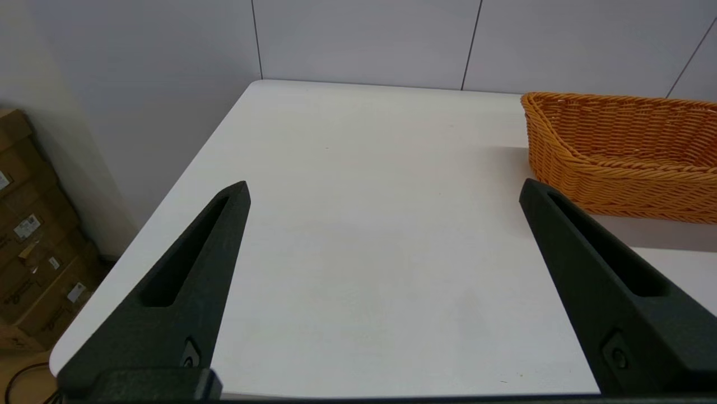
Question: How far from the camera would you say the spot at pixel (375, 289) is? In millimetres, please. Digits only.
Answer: 350

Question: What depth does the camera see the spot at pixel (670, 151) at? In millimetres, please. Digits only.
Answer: 554

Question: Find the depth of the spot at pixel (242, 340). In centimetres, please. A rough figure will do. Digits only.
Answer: 30

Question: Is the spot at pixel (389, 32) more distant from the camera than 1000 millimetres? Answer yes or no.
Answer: no

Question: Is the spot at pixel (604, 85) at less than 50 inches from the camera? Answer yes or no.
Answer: yes

